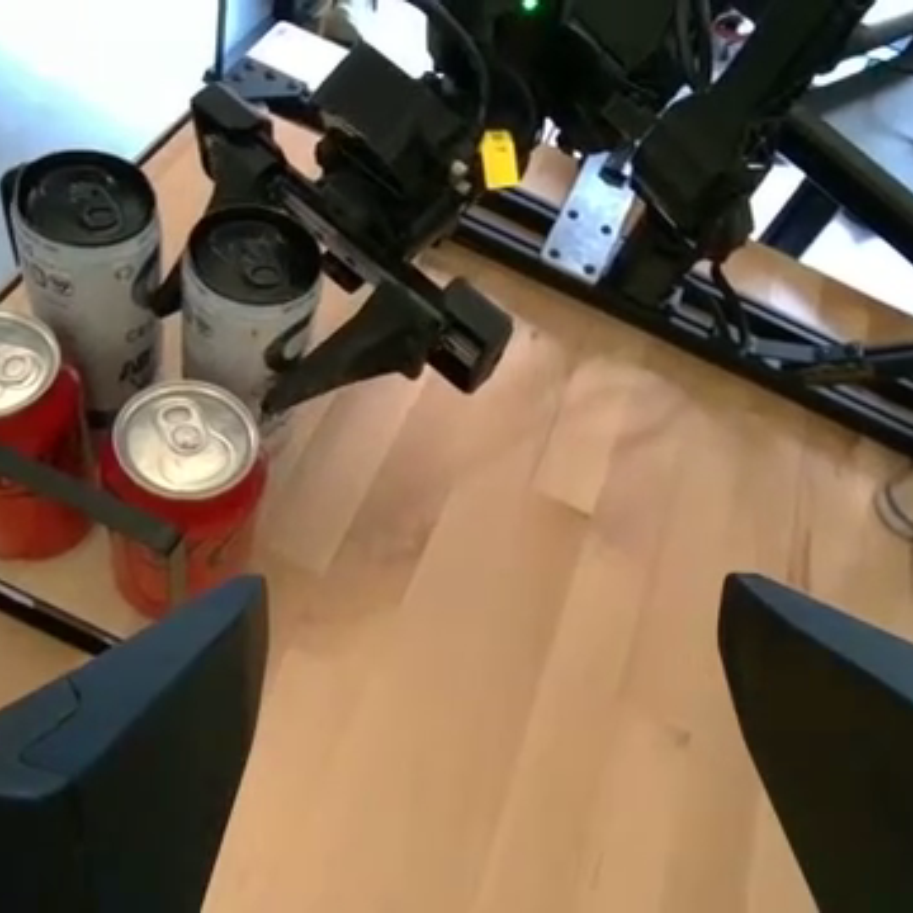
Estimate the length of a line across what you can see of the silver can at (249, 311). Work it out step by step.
Real size ≈ 5.1 cm
Edges: (183, 297), (309, 324)
Size in pixels = √((309 − 183)² + (324 − 297)²) = 129 px
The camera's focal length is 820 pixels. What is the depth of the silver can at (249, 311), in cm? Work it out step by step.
Distance from the camera = focal length × real size ÷ size in pixels = 820 × 5.1 ÷ 129 = 32.4 cm
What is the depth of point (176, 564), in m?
0.30
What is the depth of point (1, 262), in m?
1.61
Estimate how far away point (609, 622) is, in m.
0.51
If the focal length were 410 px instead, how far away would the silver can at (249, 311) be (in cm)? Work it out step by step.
Distance from the camera = focal length × real size ÷ size in pixels = 410 × 5.1 ÷ 129 = 16.2 cm
